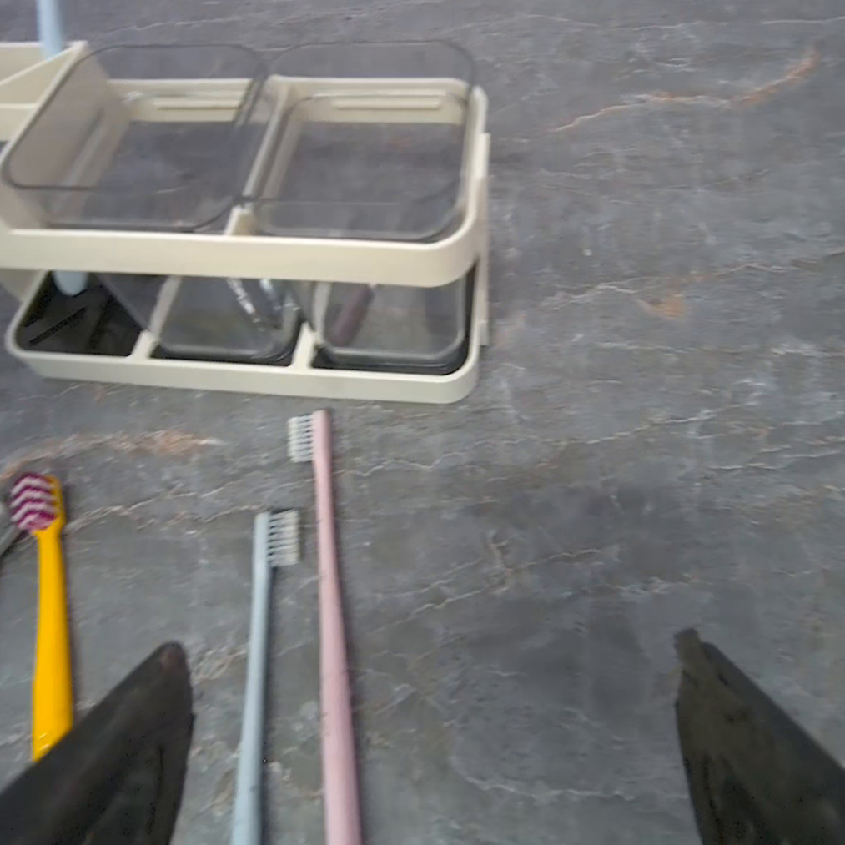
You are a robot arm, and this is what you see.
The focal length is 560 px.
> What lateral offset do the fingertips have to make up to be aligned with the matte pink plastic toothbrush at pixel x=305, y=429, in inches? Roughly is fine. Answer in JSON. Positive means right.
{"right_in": -2}
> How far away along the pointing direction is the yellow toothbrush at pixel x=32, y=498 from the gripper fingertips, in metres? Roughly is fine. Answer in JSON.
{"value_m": 0.12}
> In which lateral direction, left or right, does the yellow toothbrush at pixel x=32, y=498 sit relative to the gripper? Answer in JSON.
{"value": "left"}
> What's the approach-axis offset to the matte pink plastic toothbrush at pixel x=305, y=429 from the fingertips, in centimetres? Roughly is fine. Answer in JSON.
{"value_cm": 15}
